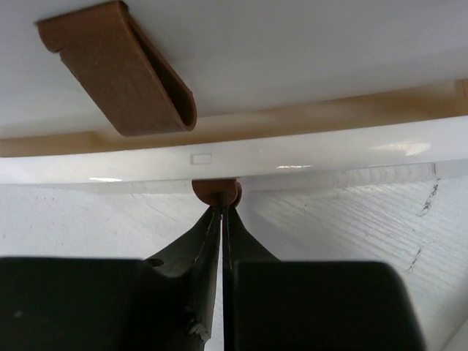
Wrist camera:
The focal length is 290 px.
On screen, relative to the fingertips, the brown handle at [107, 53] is higher.
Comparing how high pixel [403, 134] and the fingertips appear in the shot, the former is higher.
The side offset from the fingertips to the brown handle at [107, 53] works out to 2.0 centimetres to the left.
